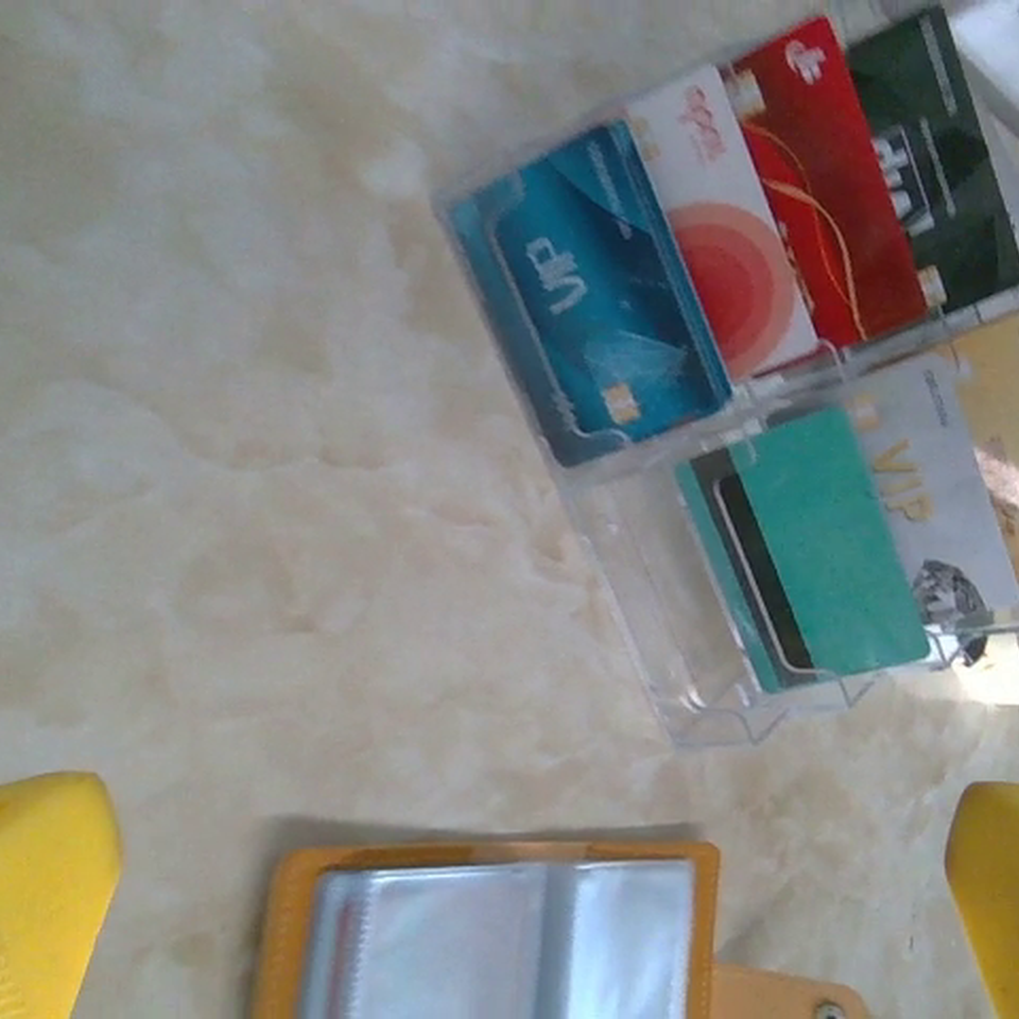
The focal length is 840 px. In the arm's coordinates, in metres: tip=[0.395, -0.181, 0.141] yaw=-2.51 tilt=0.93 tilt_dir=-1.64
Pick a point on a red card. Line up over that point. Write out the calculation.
Red card: at (828, 183)
Going straight down, the gripper lands at: (168, 752)
Offset right in the picture: about 0.140 m
Offset up in the picture: about 0.158 m
Picture right, in the arm's axes = (cos(yaw), sin(yaw)) = (cos(-2.51), sin(-2.51)) = (-0.807, -0.590)
Picture up, in the arm's axes = (-sin(yaw), cos(yaw)) = (0.590, -0.807)
Move = offset right * picture right + offset up * picture up = 0.140 * (-0.807, -0.590) + 0.158 * (0.590, -0.807) = (-0.020, -0.210) m
Goal = tip + move = (0.395, -0.181) + (-0.020, -0.210) = (0.375, -0.391) m
Length of the move = sqrt((-0.020)^2 + (-0.210)^2) = 0.211 m
Lined up before moving (within 0.02 m)? 0.211 >= 0.02, so no
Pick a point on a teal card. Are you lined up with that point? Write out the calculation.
Teal card: at (816, 533)
Going straight down, the gripper lands at: (168, 752)
Offset right in the picture: about 0.170 m
Offset up in the picture: about 0.064 m
Picture right, in the arm's axes = (cos(yaw), sin(yaw)) = (cos(-2.51), sin(-2.51)) = (-0.807, -0.590)
Picture up, in the arm's axes = (-sin(yaw), cos(yaw)) = (0.590, -0.807)
Move = offset right * picture right + offset up * picture up = 0.170 * (-0.807, -0.590) + 0.064 * (0.590, -0.807) = (-0.099, -0.152) m
Goal = tip + move = (0.395, -0.181) + (-0.099, -0.152) = (0.296, -0.333) m
Length of the move = sqrt((-0.099)^2 + (-0.152)^2) = 0.181 m
Lined up (within 0.02 m)? 0.181 >= 0.02, so no
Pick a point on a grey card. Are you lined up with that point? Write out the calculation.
Grey card: at (943, 476)
Going straight down, the gripper lands at: (168, 752)
Offset right in the picture: about 0.194 m
Offset up in the picture: about 0.080 m
Picture right, in the arm's axes = (cos(yaw), sin(yaw)) = (cos(-2.51), sin(-2.51)) = (-0.807, -0.590)
Picture up, in the arm's axes = (-sin(yaw), cos(yaw)) = (0.590, -0.807)
Move = offset right * picture right + offset up * picture up = 0.194 * (-0.807, -0.590) + 0.080 * (0.590, -0.807) = (-0.109, -0.179) m
Goal = tip + move = (0.395, -0.181) + (-0.109, -0.179) = (0.286, -0.360) m
Length of the move = sqrt((-0.109)^2 + (-0.179)^2) = 0.210 m
Lined up (within 0.02 m)? 0.210 >= 0.02, so no
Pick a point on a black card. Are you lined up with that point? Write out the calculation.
Black card: at (930, 149)
Going straight down, the gripper lands at: (168, 752)
Offset right in the picture: about 0.167 m
Offset up in the picture: about 0.172 m
Picture right, in the arm's axes = (cos(yaw), sin(yaw)) = (cos(-2.51), sin(-2.51)) = (-0.807, -0.590)
Picture up, in the arm's axes = (-sin(yaw), cos(yaw)) = (0.590, -0.807)
Move = offset right * picture right + offset up * picture up = 0.167 * (-0.807, -0.590) + 0.172 * (0.590, -0.807) = (-0.033, -0.237) m
Goal = tip + move = (0.395, -0.181) + (-0.033, -0.237) = (0.362, -0.418) m
Length of the move = sqrt((-0.033)^2 + (-0.237)^2) = 0.239 m
Lined up (within 0.02 m)? 0.239 >= 0.02, so no
